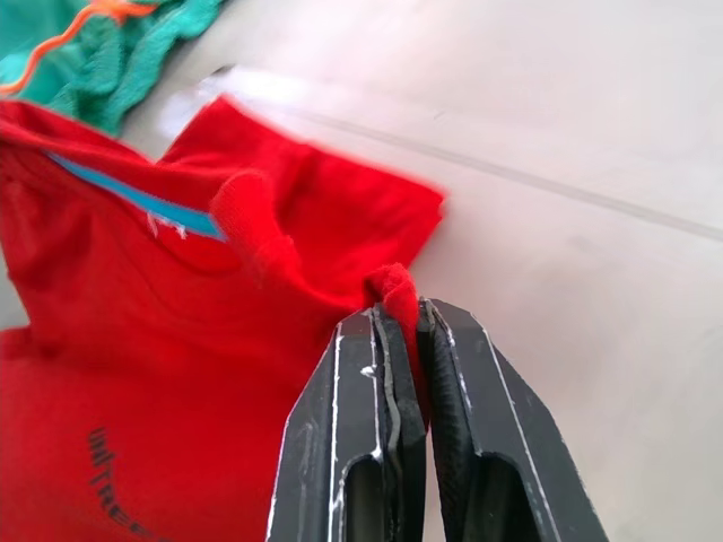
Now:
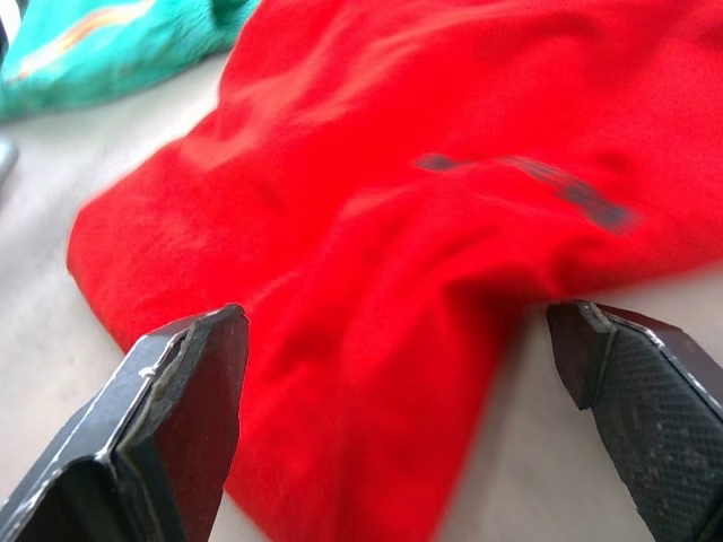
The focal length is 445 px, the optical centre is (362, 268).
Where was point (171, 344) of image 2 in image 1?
on the gripper
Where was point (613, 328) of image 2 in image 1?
on the gripper
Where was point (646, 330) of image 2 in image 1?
on the gripper
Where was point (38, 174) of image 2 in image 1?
out of view
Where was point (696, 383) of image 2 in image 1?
on the gripper
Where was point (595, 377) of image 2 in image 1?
on the gripper
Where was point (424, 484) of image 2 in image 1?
out of view
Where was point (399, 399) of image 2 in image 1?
out of view
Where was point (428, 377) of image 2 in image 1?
out of view
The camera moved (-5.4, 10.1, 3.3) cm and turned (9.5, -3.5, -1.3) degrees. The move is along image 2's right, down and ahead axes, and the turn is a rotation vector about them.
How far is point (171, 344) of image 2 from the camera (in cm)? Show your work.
In image 1: it moves with the camera, so can't triangulate
Estimated depth ≈ 7.2 cm
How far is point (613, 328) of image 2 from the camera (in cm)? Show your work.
In image 1: it moves with the camera, so can't triangulate
Estimated depth ≈ 7.8 cm
